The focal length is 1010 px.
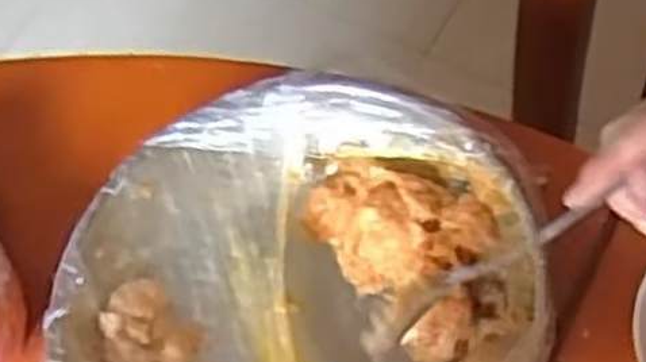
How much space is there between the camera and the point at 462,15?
1546 mm

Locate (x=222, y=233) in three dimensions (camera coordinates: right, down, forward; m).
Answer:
(-0.055, 0.029, 0.591)

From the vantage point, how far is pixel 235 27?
66.69 inches

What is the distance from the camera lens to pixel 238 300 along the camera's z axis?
58.0 cm

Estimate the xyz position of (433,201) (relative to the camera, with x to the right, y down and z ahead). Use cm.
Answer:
(6.3, 1.2, 57.8)

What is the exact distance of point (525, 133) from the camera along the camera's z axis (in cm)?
61.3

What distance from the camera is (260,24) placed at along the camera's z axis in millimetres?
1679

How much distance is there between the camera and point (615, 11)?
0.717 m

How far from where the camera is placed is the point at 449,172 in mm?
586

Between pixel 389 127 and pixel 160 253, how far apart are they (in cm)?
14.7

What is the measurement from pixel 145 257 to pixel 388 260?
0.446ft

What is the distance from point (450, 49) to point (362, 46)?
0.481ft

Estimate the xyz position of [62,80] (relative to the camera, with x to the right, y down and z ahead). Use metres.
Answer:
(-0.166, -0.066, 0.695)

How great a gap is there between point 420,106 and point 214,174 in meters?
0.130

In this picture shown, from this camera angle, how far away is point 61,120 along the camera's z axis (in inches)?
26.79

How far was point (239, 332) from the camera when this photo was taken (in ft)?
1.870

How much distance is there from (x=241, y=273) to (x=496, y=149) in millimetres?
162
